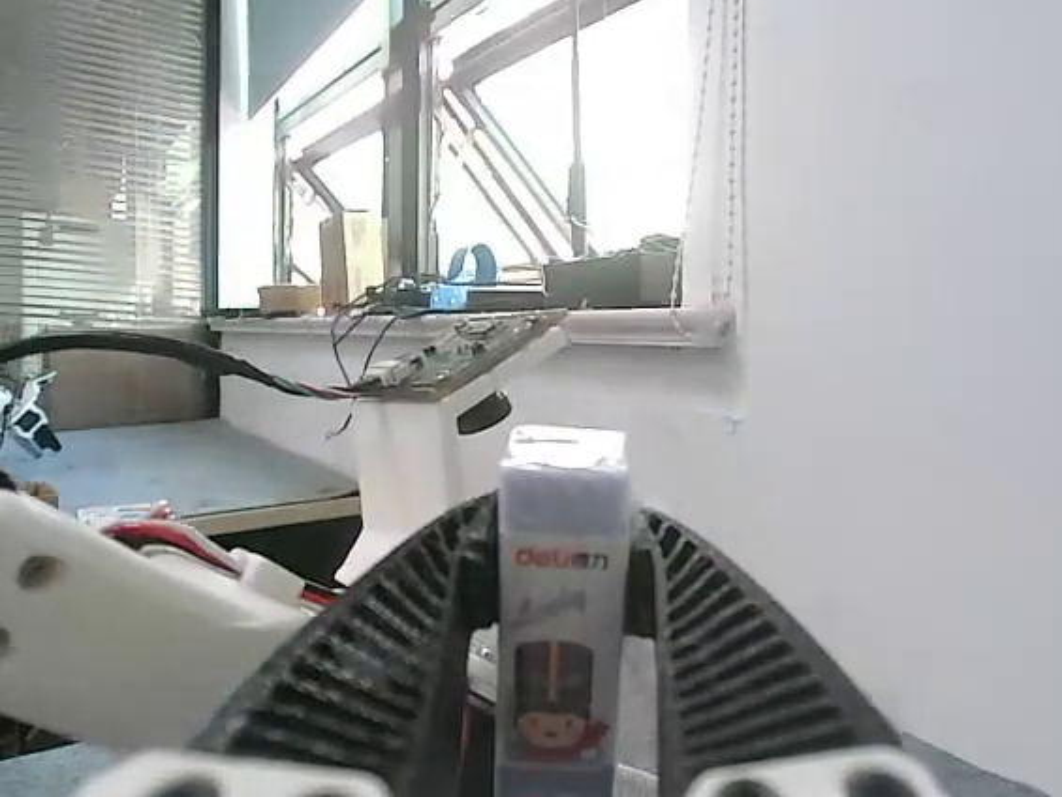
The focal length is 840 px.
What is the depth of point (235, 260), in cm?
247.6
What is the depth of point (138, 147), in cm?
234.5
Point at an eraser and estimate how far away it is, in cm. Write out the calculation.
Pixel: (559, 647)
Endpoints: (500, 611), (624, 613)
Apparent size = √((624 − 500)² + (613 − 611)²) = 124 px
Physical size ≈ 1.7 cm
Depth = focal length × physical size ÷ apparent size = 840 × 1.7 ÷ 124 = 11.5 cm
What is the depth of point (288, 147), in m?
2.520
